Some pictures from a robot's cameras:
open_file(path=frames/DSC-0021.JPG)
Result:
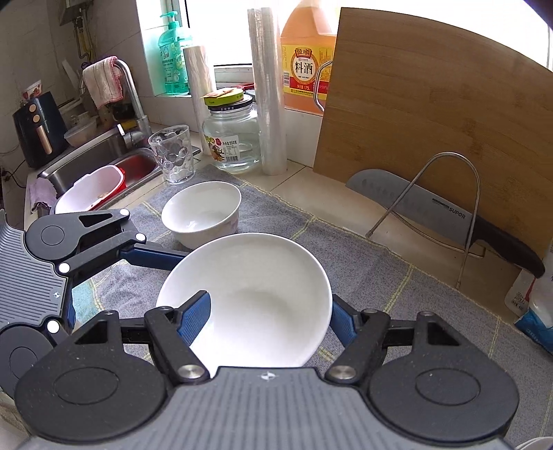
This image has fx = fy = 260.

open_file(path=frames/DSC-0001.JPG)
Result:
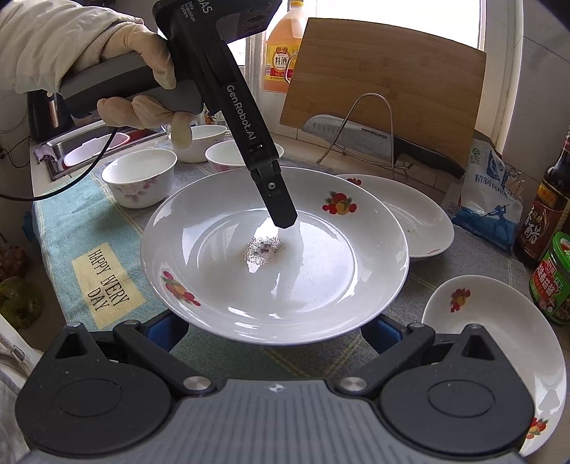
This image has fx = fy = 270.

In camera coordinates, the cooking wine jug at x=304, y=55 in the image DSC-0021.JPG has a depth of 350 mm.
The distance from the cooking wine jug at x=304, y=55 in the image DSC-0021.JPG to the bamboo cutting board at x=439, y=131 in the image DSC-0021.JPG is 255 mm.
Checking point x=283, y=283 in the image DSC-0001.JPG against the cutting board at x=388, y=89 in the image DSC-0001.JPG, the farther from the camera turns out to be the cutting board at x=388, y=89 in the image DSC-0001.JPG.
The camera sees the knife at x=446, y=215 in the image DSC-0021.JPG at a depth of 259 mm.
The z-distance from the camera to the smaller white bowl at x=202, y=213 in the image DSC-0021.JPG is 383 mm.
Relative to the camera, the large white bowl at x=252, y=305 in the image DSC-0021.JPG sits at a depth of 158 mm.
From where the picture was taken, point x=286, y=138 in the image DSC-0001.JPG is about 612 mm away.
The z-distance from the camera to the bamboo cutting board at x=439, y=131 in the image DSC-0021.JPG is 238 mm.
